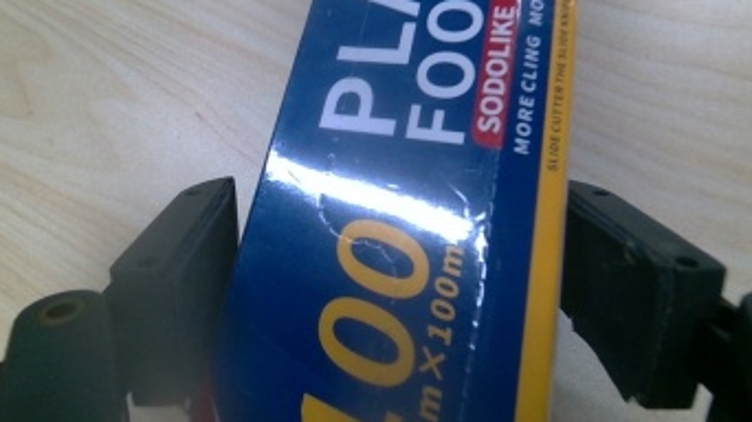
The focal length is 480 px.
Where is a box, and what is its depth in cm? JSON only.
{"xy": [388, 343], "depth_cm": 6.1}
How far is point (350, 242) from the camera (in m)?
0.07
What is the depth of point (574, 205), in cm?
8.4
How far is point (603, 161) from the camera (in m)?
0.13
